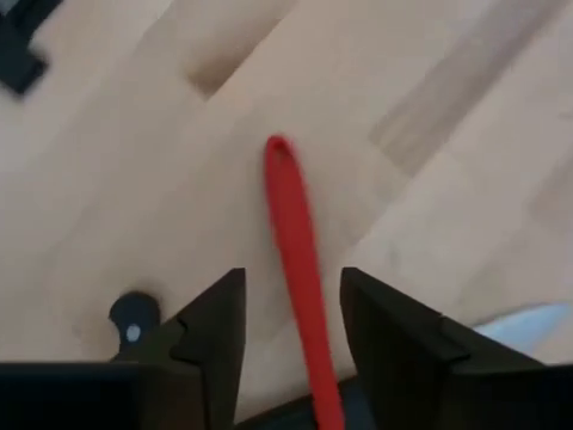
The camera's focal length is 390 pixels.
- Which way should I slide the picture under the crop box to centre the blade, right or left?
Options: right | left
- left
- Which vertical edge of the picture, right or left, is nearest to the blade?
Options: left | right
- right
